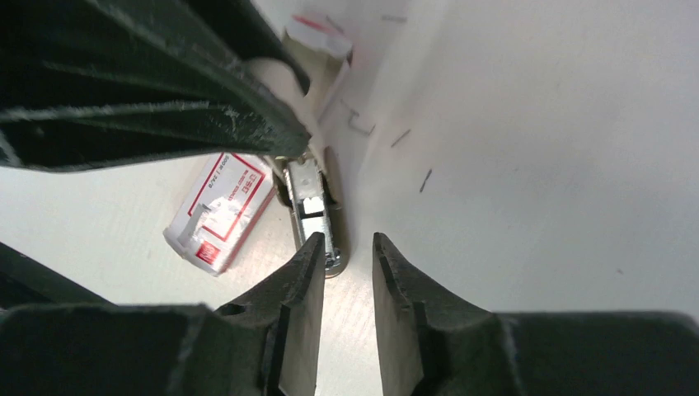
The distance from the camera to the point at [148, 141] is 10.4 centimeters.
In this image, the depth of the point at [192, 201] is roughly 18.5 centimeters.
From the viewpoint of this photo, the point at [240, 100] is 9.6 centimeters away.
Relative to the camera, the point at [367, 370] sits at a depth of 18.9 centimeters.
